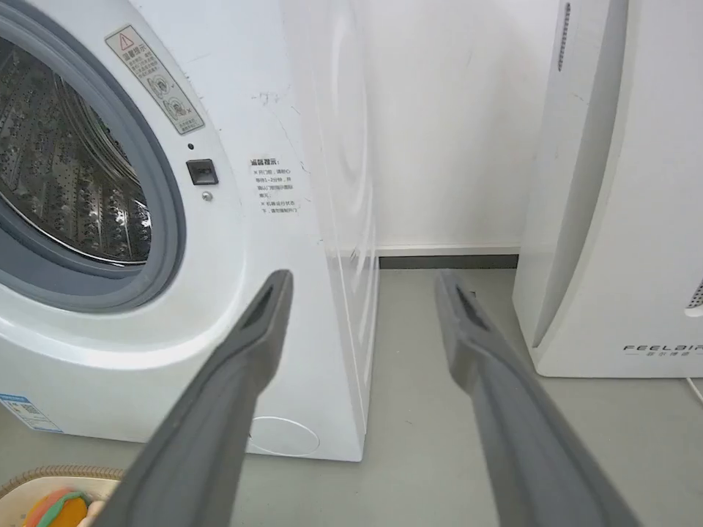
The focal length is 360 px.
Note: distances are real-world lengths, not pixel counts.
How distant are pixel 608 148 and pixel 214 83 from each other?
1.416 feet

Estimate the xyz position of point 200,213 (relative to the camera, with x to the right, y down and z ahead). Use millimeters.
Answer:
(-140, -47, 335)

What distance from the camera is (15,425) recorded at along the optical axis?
2.255 ft

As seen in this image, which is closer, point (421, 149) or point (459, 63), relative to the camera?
point (459, 63)

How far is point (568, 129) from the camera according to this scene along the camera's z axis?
17.83 inches

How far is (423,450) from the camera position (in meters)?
0.57

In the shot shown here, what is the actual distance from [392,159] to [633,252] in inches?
19.21

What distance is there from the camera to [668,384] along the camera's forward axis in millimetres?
596

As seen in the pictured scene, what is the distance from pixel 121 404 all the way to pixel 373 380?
414mm

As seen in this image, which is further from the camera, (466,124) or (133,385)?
(466,124)

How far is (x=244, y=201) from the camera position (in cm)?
29.7

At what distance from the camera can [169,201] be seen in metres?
0.33

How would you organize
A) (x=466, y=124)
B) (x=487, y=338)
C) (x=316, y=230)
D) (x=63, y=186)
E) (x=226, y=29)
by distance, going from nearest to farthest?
1. (x=487, y=338)
2. (x=226, y=29)
3. (x=316, y=230)
4. (x=63, y=186)
5. (x=466, y=124)

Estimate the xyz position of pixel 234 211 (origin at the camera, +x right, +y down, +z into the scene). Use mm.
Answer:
(-105, -47, 326)

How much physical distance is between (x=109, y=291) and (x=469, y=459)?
1.813ft

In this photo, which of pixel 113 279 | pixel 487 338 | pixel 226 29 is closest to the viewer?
pixel 487 338

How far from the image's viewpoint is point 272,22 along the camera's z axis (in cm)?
22.1

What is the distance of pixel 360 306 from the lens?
541mm

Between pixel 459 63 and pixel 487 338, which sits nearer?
pixel 487 338

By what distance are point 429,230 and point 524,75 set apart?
1.229 feet

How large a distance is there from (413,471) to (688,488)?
0.38 metres

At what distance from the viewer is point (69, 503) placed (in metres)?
0.44

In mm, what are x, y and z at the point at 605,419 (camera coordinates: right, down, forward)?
(410, 253, 567)
